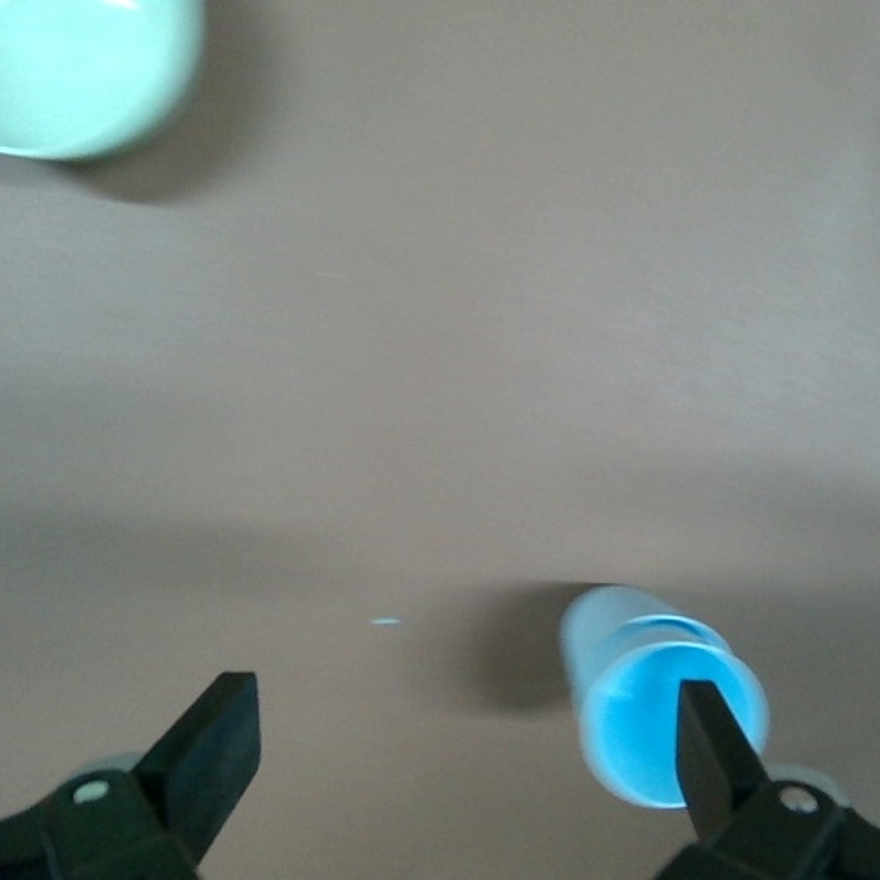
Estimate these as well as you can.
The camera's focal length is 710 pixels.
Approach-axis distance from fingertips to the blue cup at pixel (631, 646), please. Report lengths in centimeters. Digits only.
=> 15.8
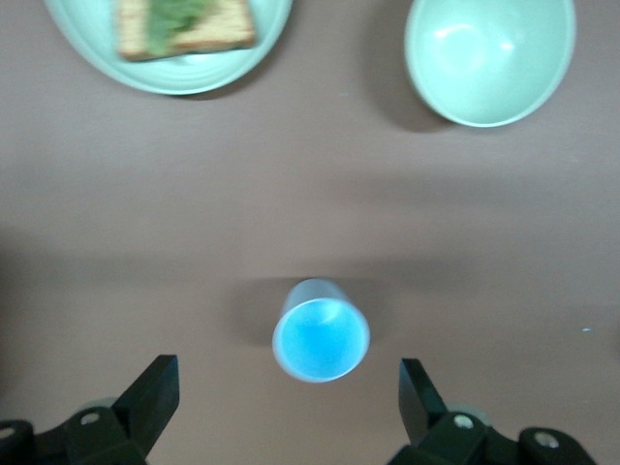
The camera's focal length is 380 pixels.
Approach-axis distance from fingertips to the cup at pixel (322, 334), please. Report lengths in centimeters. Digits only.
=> 21.7
